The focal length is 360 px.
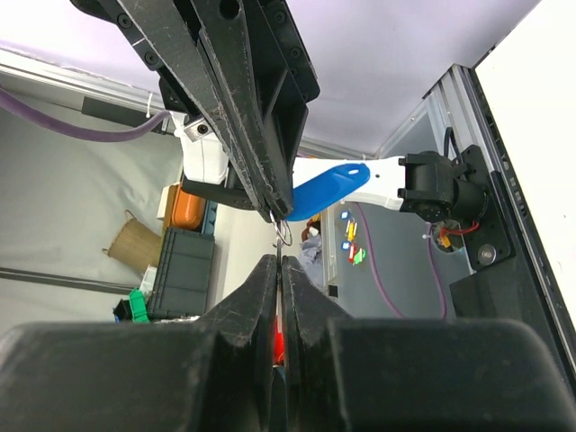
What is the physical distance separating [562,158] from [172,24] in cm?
49.3

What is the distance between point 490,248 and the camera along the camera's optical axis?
1.644 ft

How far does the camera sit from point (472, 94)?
1.995 ft

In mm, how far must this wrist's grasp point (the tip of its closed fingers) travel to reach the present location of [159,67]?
113

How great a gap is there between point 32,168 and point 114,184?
561 millimetres

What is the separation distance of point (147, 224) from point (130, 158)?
62.2 cm

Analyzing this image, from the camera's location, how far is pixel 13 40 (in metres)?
0.641

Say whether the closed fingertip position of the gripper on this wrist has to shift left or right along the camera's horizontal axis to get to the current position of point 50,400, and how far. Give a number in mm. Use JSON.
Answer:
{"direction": "left", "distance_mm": 16}

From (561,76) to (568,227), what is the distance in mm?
206

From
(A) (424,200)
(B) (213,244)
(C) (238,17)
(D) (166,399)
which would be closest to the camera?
(D) (166,399)

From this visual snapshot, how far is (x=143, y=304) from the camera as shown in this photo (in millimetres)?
2064

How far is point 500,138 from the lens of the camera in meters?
0.537

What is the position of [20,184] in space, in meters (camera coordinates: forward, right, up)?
(2.469, -1.875, 0.210)

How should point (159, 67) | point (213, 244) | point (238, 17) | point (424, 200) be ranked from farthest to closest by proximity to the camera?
1. point (213, 244)
2. point (424, 200)
3. point (159, 67)
4. point (238, 17)

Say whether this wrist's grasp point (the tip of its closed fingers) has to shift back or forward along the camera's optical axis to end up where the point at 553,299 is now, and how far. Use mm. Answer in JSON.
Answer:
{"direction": "forward", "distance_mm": 268}

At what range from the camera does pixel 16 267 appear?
7.269 ft

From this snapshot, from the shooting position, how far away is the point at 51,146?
2.688 m

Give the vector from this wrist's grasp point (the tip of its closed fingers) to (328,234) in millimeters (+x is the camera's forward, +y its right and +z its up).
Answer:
(889, 125, -39)

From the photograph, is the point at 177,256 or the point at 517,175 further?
the point at 177,256

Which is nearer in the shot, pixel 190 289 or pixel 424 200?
pixel 424 200

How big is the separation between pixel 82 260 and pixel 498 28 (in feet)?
8.351

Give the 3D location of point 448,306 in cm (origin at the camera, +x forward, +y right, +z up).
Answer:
(56.1, 25.9, -14.6)

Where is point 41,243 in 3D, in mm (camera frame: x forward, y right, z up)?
(2328, -1623, -191)

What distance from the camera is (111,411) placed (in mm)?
28

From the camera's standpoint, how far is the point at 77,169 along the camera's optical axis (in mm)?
2662

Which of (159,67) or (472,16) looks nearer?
(159,67)

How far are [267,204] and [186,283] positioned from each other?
218.8 centimetres
